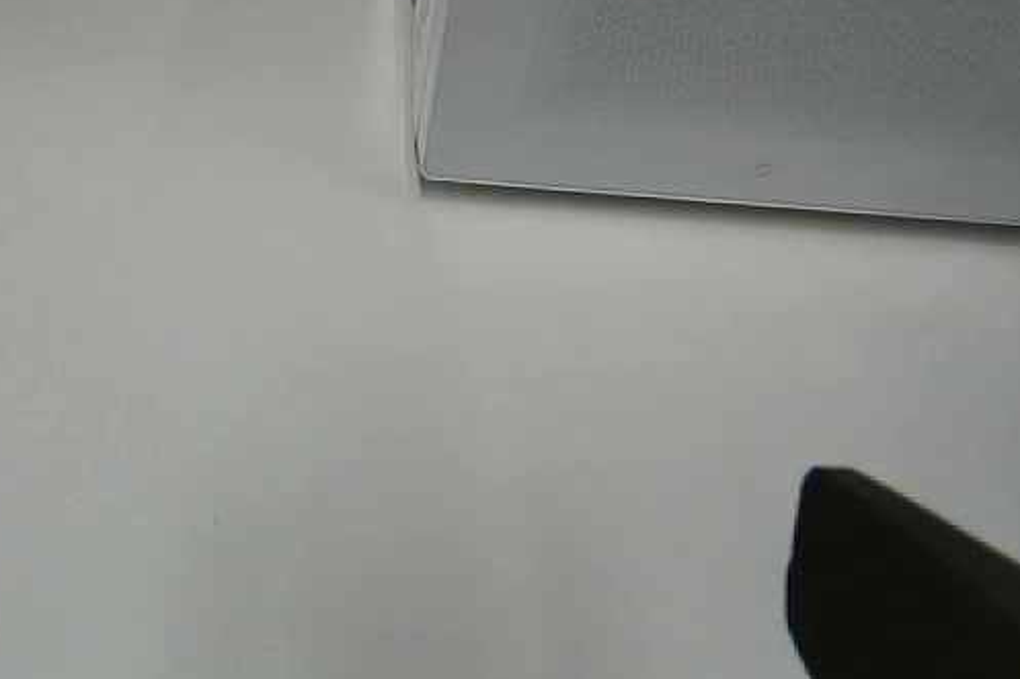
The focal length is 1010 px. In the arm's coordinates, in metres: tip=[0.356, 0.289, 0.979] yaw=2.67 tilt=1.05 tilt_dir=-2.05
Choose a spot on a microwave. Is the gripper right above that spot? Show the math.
Microwave: pixel (764, 21)
Going straight down, the gripper lands: below the image
Error right in the image ≈ 0.160 m
Error up in the image ≈ 0.297 m
Image right, in the arm's axes = (cos(yaw), sin(yaw)) = (cos(2.67), sin(2.67)) = (-0.891, 0.454)
Image up, in the arm's axes = (-sin(yaw), cos(yaw)) = (-0.454, -0.891)
Move = error right × image right + error up × image up = 0.160 × (-0.891, 0.454) + 0.297 × (-0.454, -0.891) = (-0.277, -0.192) m
New position = tip + move = (0.356, 0.289) + (-0.277, -0.192) = (0.079, 0.097) m
Length of the move = √((-0.277)² + (-0.192)²) = 0.337 m
Lined up (within 0.02 m)? 0.337 ≥ 0.02, so no
